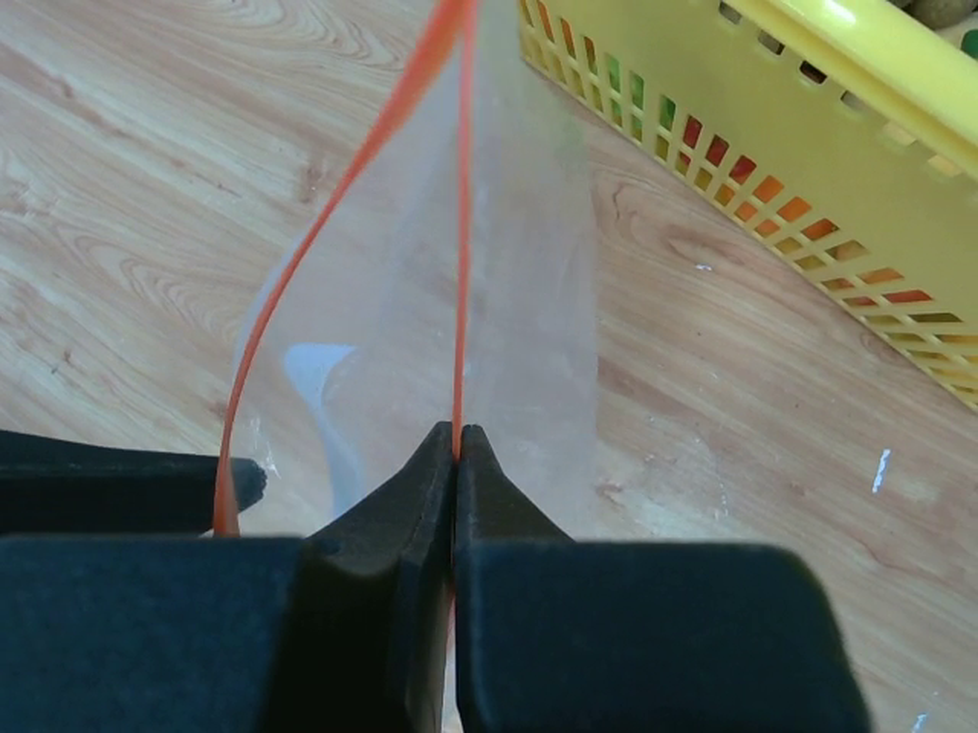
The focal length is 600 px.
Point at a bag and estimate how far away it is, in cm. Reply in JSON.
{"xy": [436, 283], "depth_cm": 37.9}
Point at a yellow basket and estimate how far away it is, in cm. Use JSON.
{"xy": [819, 118], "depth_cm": 19.3}
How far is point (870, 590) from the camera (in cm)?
34.2
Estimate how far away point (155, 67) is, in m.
0.430
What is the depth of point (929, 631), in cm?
33.7
